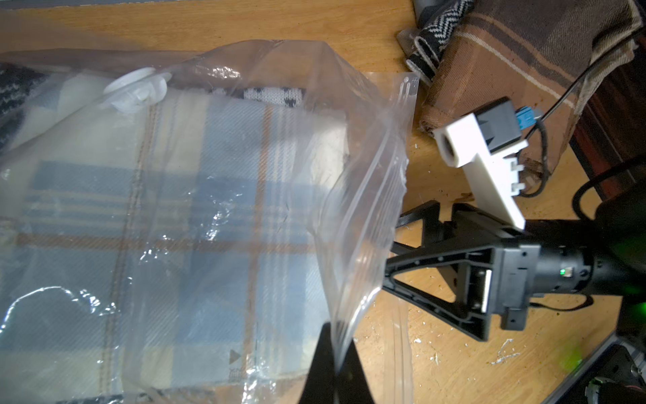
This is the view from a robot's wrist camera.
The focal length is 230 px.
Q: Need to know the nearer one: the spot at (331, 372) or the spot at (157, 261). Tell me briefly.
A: The spot at (331, 372) is closer.
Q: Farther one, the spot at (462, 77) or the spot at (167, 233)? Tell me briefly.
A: the spot at (462, 77)
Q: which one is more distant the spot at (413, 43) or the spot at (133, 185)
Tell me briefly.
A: The spot at (413, 43) is deeper.
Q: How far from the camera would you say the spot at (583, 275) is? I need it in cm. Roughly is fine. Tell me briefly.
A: Approximately 16 cm.
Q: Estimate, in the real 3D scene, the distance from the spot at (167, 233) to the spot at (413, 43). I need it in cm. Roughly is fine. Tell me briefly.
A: roughly 42 cm
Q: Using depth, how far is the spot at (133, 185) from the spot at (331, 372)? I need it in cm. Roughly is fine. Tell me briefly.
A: About 20 cm apart.
